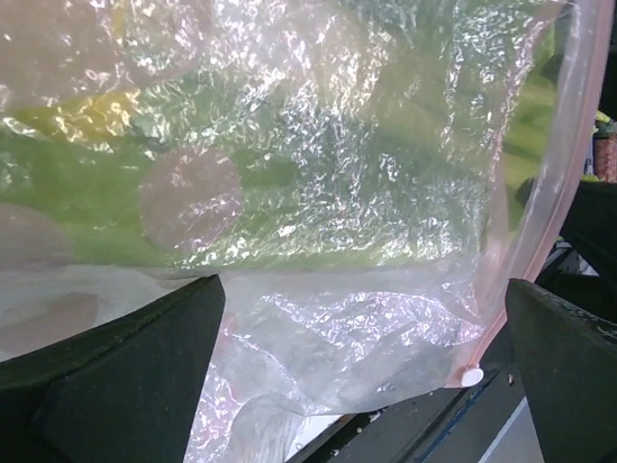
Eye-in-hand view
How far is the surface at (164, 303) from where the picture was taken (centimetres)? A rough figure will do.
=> 12
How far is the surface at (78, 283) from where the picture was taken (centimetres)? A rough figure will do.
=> 20
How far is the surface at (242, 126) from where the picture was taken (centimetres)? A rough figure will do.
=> 23
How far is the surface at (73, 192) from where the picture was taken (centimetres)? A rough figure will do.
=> 19
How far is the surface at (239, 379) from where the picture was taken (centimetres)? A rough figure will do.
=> 24
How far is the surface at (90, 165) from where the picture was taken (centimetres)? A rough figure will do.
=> 20
